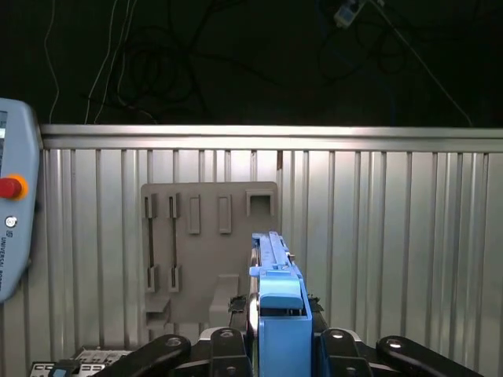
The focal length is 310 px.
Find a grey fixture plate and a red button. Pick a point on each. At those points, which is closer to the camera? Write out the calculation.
Grey fixture plate: at (208, 244), depth ~ 47.1 cm
Red button: at (9, 188), depth ~ 42.1 cm
Comparison: 42.1 < 47.1
Closer to the camera: red button
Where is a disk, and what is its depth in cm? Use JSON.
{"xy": [254, 312], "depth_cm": 13.3}
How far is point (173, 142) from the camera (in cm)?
47.3
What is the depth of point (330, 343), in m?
0.105
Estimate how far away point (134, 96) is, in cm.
130.7
